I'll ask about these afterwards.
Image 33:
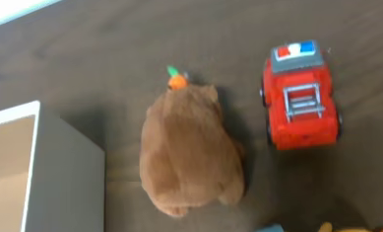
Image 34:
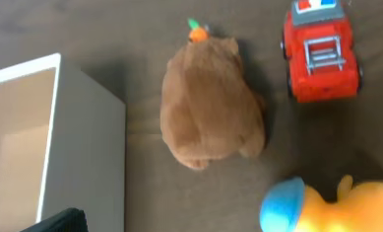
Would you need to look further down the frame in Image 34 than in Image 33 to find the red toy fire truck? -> no
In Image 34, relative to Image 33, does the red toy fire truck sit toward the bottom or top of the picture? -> top
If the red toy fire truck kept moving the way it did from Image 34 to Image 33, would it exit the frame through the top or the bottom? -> the bottom
